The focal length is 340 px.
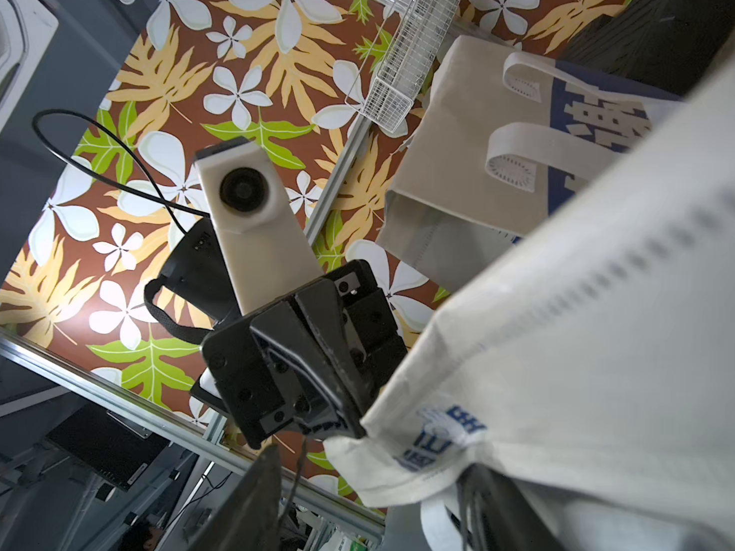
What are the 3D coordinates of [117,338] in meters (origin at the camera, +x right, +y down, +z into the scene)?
(-0.528, 0.124, 0.715)

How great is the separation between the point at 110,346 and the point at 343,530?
609mm

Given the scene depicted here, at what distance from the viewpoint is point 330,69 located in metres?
0.77

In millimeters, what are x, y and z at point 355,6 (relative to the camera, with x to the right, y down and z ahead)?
(-29, -595, 785)

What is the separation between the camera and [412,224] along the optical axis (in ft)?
0.66

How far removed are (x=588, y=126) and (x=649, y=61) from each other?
29.9 cm

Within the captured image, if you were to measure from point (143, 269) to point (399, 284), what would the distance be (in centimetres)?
55.7

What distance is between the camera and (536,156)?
0.18 meters

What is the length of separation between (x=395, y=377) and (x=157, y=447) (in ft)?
3.21

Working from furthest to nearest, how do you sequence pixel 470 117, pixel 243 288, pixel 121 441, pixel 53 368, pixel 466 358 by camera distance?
pixel 121 441
pixel 53 368
pixel 470 117
pixel 243 288
pixel 466 358

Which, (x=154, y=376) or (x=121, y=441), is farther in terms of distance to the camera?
(x=121, y=441)

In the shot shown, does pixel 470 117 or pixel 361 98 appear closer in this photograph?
pixel 470 117

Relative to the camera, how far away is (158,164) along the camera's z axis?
0.74 meters

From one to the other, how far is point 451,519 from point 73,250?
90.0 centimetres

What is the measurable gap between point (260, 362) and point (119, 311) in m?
0.72

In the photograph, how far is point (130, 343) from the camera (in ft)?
2.35

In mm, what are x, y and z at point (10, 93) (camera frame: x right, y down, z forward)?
(-1628, -776, 1529)

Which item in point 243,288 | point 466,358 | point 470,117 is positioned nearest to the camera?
point 466,358

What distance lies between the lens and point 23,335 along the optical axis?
0.70 meters

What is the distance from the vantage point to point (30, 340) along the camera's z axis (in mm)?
702

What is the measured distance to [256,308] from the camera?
17.7 centimetres

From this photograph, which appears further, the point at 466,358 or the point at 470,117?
the point at 470,117

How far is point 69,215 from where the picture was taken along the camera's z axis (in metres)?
0.72
